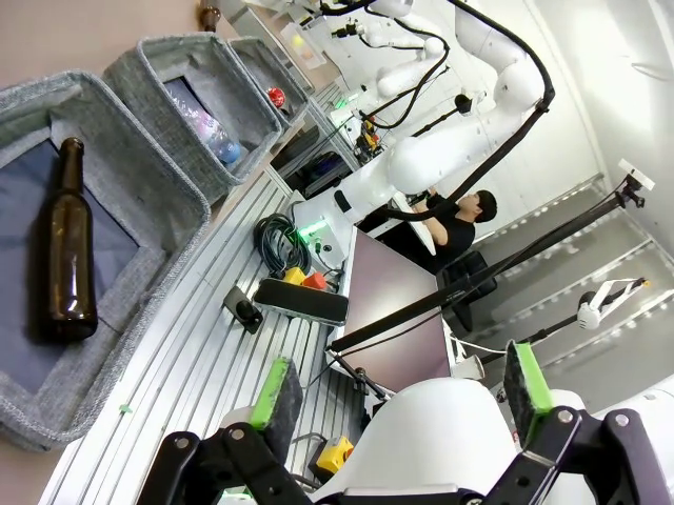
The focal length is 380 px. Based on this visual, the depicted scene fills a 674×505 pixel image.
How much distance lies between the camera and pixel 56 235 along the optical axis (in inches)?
9.59

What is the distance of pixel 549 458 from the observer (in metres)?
0.072

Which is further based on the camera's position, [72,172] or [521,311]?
[521,311]

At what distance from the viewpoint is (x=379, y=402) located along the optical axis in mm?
795

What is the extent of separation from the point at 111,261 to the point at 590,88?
3744 mm

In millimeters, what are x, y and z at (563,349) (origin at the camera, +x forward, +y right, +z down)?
(2458, 1690, 683)

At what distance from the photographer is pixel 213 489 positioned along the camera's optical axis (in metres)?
0.091

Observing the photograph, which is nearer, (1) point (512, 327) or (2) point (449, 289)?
(2) point (449, 289)

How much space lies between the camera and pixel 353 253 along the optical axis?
3.637 ft

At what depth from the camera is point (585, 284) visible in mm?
2713

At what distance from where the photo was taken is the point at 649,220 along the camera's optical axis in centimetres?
256.6

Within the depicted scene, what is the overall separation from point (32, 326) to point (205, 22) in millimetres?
793

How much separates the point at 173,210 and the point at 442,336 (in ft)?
3.108

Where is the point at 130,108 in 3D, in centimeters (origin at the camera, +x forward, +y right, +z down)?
(36.9, -23.8, -17.1)

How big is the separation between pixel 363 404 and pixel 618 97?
3141 mm

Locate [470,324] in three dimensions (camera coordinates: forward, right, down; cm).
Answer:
(306.8, 111.6, 55.8)

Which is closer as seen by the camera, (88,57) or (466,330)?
(88,57)

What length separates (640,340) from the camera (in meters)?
2.075

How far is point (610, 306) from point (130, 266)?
4.975 feet

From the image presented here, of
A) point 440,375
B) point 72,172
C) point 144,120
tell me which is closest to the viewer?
point 72,172

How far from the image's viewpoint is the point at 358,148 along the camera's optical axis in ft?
6.702

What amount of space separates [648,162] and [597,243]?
0.881 metres

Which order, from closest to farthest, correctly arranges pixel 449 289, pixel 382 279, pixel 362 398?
1. pixel 449 289
2. pixel 362 398
3. pixel 382 279
